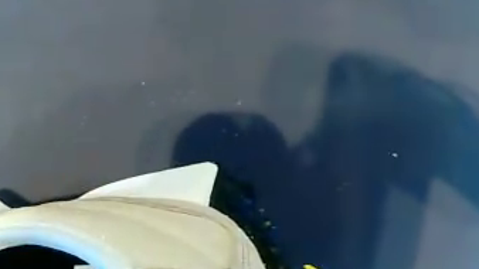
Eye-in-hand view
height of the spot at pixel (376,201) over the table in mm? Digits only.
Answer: 0
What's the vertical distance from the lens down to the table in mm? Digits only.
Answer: 180
